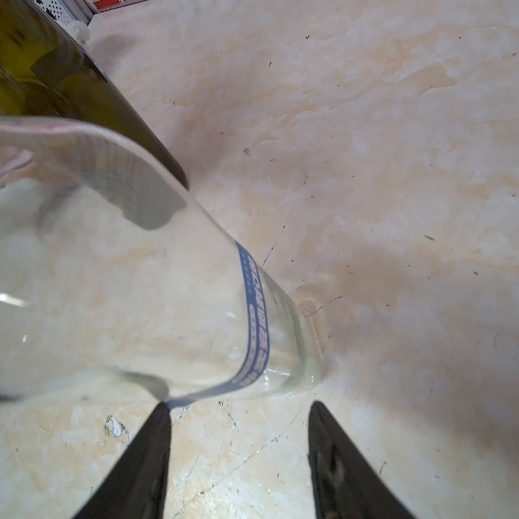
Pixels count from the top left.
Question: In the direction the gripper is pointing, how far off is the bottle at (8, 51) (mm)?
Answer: 134 millimeters

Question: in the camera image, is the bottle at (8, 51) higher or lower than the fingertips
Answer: higher

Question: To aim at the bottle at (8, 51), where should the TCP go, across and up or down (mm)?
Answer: left 132 millimeters, up 111 millimeters

